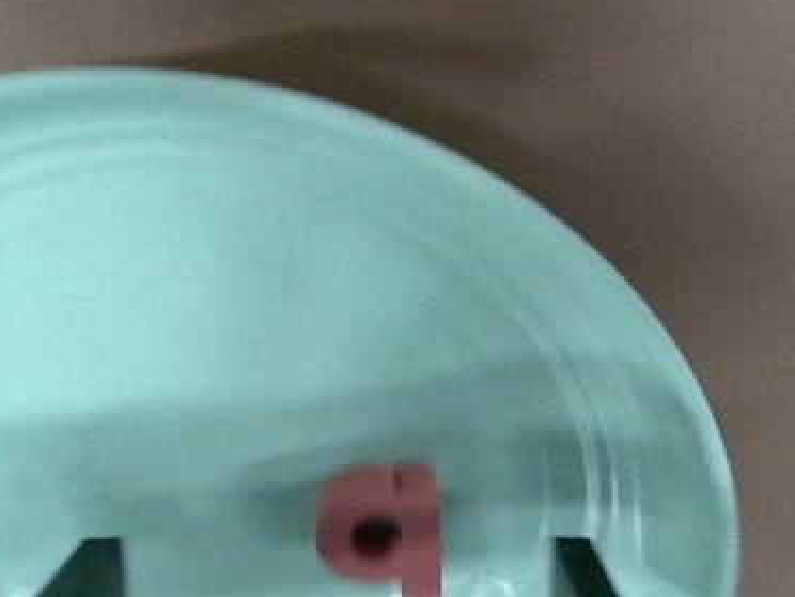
left-right and up-down from the tool axis to the plate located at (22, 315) (cm; use signs: + is right and up):
[-5, 5]
